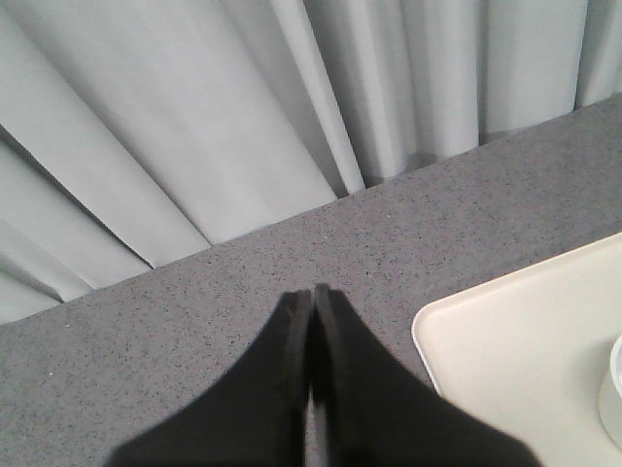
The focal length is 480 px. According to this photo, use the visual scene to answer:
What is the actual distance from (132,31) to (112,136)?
12.0cm

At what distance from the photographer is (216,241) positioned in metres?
0.69

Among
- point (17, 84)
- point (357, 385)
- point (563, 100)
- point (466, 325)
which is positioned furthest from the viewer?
point (563, 100)

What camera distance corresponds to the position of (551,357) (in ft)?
1.52

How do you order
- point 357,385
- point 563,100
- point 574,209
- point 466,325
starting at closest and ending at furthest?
1. point 357,385
2. point 466,325
3. point 574,209
4. point 563,100

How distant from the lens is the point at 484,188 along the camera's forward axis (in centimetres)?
61.9

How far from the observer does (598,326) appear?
0.47 meters

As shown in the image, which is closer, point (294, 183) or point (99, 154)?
point (99, 154)

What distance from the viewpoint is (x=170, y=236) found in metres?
0.64

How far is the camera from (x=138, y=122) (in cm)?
53.4

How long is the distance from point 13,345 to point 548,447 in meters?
0.66

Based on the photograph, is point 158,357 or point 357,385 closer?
point 357,385

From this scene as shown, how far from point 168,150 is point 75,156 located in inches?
3.94

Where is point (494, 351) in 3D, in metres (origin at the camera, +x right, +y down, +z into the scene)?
(0.183, 0.140, 0.482)

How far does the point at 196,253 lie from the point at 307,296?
0.59 meters

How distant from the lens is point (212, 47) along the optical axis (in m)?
0.48

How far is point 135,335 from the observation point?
0.62 metres

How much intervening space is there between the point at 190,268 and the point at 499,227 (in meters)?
0.41

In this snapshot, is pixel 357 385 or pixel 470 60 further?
pixel 470 60

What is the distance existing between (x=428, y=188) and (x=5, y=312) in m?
0.61

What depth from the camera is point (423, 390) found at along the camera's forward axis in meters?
0.07

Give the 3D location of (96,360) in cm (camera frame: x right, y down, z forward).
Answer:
(-27.2, 18.8, 60.8)

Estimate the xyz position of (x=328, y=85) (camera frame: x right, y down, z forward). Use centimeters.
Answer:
(2.0, -14.6, 55.1)
